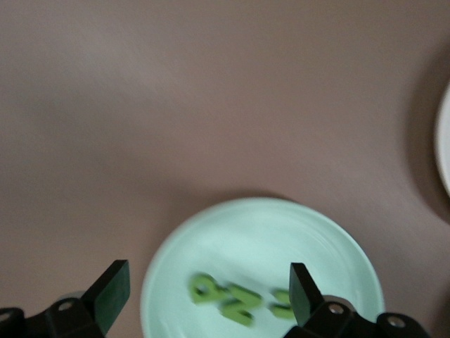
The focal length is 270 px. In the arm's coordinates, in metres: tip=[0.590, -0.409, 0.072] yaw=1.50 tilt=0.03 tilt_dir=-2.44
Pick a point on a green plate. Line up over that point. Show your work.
Green plate: at (242, 243)
Going straight down, the gripper lands at: (217, 239)
Gap right in the image ≈ 0.022 m
Gap up in the image ≈ -0.003 m
Image right, in the arm's axes = (cos(yaw), sin(yaw)) = (cos(1.50), sin(1.50)) = (0.071, 0.997)
Image up, in the arm's axes = (-sin(yaw), cos(yaw)) = (-0.997, 0.071)
Move = gap right × image right + gap up × image up = 0.022 × (0.071, 0.997) + (-0.003) × (-0.997, 0.071) = (0.005, 0.022) m
Target = tip + move = (0.590, -0.409) + (0.005, 0.022) = (0.595, -0.387) m
Length of the move = √(0.005² + 0.022²) = 0.023 m
Lined up before the move (within 0.02 m)? 0.023 ≥ 0.02, so no
